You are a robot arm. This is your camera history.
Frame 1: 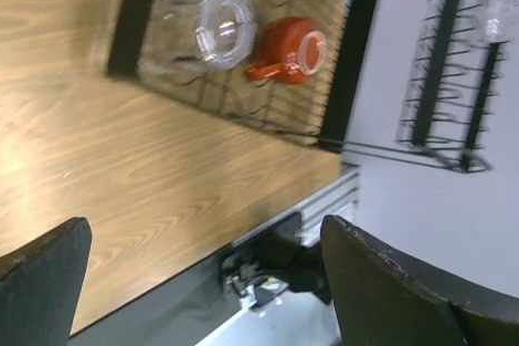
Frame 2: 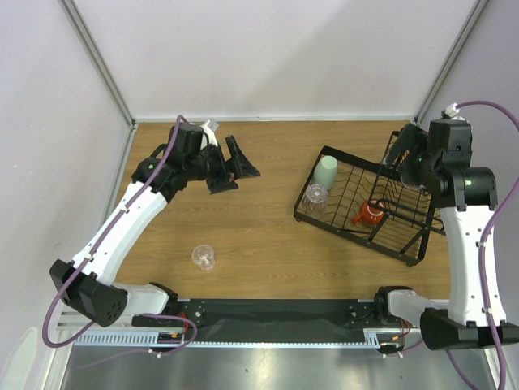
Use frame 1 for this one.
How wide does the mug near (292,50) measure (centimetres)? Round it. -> 8 centimetres
